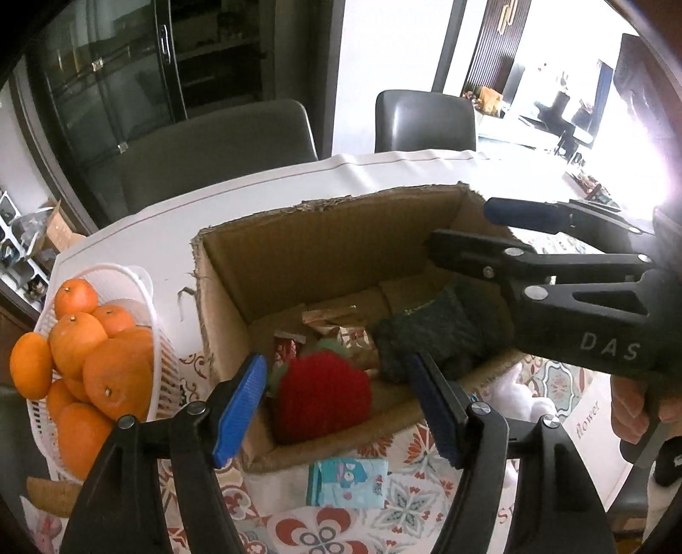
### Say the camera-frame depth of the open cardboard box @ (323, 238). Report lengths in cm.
Somewhere near 20.0 centimeters.

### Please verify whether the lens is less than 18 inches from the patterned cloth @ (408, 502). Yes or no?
yes

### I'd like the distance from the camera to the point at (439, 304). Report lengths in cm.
23.6 centimeters from the camera.

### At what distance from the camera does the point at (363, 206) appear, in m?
It's roughly 0.185 meters from the lens.

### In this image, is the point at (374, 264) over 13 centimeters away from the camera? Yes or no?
yes

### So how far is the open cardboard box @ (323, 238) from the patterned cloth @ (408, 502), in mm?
Roughly 271 millimeters.

